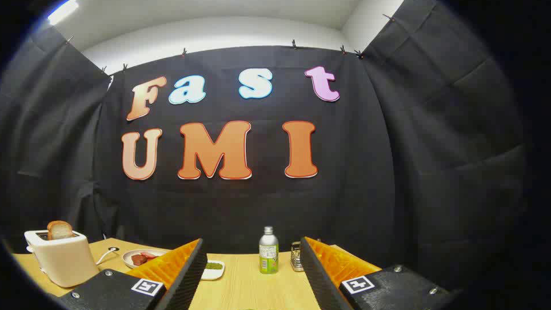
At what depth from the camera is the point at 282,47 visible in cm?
111.8

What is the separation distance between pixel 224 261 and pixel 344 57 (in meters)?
1.573

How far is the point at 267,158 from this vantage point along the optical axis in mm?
893

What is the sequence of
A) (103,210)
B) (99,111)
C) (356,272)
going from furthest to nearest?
(99,111)
(103,210)
(356,272)

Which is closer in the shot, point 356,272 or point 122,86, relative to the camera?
point 356,272

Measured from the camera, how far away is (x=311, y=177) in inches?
35.23

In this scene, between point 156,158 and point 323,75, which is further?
point 323,75

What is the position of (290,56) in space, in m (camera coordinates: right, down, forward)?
(0.115, -0.750, 1.092)

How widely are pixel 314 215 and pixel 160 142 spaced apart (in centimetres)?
91.1

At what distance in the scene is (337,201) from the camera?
2.914ft

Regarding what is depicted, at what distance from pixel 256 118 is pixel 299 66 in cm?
52.4

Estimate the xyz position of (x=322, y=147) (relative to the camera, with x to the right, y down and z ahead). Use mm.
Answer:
(242, -47, 939)

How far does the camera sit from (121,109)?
915 mm

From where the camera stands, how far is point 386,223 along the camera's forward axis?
2.809 ft

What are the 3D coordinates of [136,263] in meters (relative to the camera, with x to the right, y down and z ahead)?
(-0.456, 0.419, 0.390)

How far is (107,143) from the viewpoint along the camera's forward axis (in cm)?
85.0

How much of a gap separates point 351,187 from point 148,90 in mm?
1402

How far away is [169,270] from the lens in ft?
0.251

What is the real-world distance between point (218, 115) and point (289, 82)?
18.39 inches

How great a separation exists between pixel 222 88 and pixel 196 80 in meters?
0.192

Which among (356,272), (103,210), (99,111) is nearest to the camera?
(356,272)

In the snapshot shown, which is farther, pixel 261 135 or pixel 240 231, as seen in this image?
pixel 261 135

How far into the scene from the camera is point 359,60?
113.8 cm
